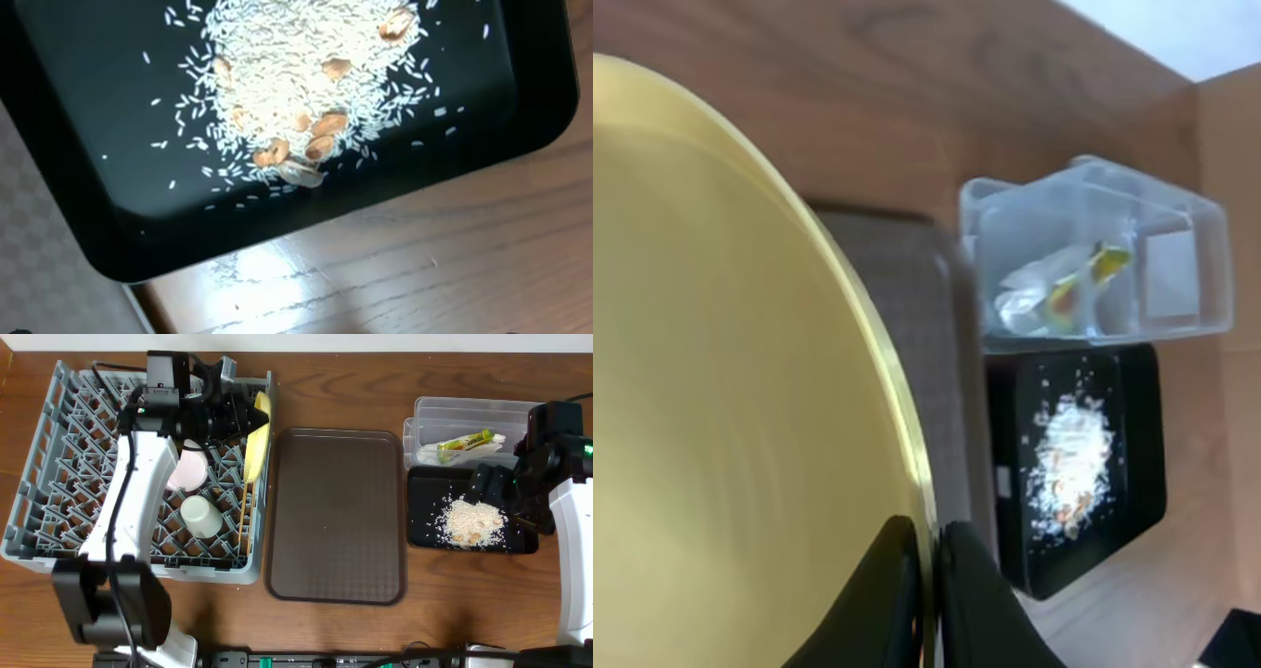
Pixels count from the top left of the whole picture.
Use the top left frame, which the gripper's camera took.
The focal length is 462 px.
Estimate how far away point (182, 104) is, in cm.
26.7
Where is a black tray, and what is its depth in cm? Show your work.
Position in the image: (67, 36)
Endpoints: (10, 116), (574, 116)
Span in the image = 574 - 10 = 564 px
True span ≈ 28.3 cm
Depth = focal length * true span / span in the image = 462 * 28.3 / 564 = 23.2 cm
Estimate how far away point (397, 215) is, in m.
0.289
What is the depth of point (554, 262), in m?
0.296
